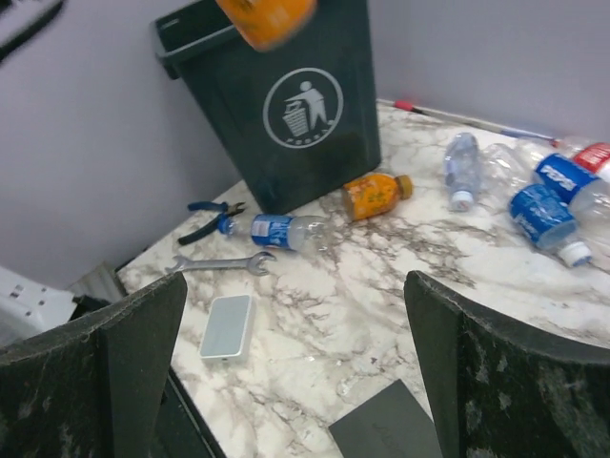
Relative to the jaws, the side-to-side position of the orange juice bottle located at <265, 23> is 0.023 metres to the left.
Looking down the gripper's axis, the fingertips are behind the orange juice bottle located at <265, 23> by 0.202 metres.
